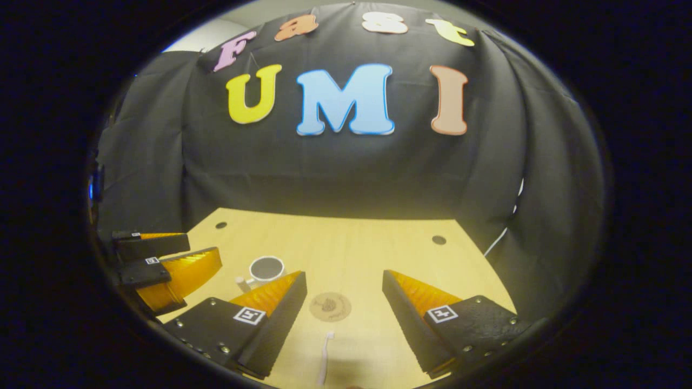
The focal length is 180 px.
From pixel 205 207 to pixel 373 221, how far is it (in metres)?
0.882

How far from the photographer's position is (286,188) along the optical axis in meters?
0.685

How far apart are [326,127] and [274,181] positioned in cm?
31.9

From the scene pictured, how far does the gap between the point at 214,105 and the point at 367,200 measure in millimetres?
855

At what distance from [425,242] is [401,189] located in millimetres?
236

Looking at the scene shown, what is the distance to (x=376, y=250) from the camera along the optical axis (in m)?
0.488

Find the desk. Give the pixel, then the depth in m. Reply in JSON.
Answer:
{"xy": [352, 243], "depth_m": 0.533}

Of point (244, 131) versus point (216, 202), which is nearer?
point (244, 131)

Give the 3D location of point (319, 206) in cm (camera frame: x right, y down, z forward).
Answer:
(-8.3, -2.5, 71.1)

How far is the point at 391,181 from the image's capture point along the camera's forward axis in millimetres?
599

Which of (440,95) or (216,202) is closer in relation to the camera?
(440,95)

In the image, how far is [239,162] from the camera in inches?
25.65

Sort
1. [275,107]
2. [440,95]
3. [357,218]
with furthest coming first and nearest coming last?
[357,218] > [275,107] > [440,95]

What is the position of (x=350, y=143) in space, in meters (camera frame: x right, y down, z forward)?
(0.032, -0.249, 0.537)

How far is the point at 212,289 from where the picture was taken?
0.327m

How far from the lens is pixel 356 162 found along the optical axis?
0.576 meters

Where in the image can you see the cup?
[266,268]

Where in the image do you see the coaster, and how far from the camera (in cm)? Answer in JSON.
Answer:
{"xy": [330, 306], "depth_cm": 32.1}

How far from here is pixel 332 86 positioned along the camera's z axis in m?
0.424

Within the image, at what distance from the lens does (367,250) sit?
1.615ft

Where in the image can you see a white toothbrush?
(324, 363)
